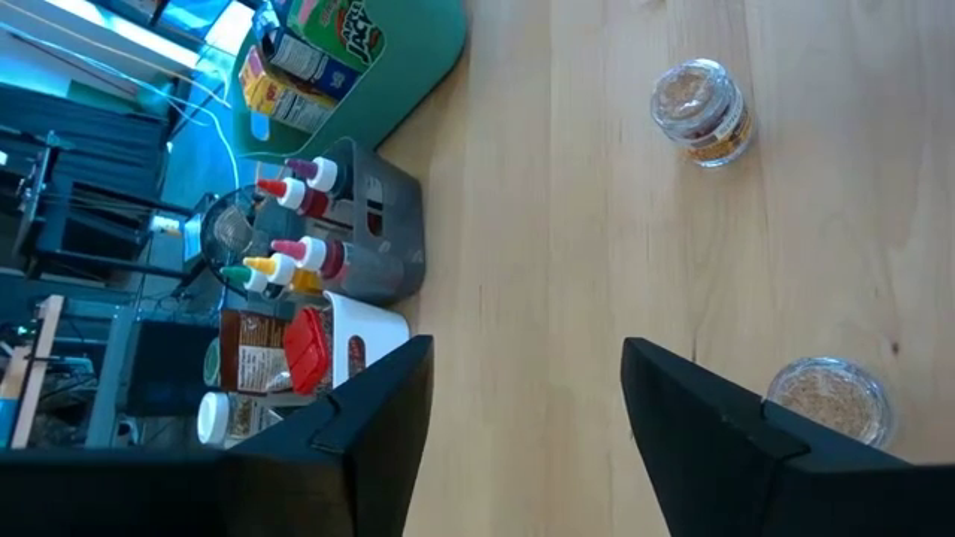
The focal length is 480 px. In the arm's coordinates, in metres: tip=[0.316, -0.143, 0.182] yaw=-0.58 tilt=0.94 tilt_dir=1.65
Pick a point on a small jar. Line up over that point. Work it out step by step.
Small jar: pixel (828, 396)
Spot straight below the gripper: (742, 407)
Offset right in the image ~ 0.044 m
Offset up in the image ~ -0.003 m
Image right, in the arm's axes = (cos(yaw), sin(yaw)) = (cos(-0.58), sin(-0.58)) = (0.836, -0.548)
Image up, in the arm's axes = (-sin(yaw), cos(yaw)) = (0.548, 0.836)
Move = offset right * image right + offset up * image up = 0.044 * (0.836, -0.548) + (-0.003) * (0.548, 0.836) = (0.035, -0.027) m
Goal = tip + move = (0.316, -0.143) + (0.035, -0.027) = (0.351, -0.170) m
Distance to move = sqrt(0.035**2 + (-0.027)**2) = 0.044 m
Already lined up (within 0.02 m)? 0.044 >= 0.02, so no
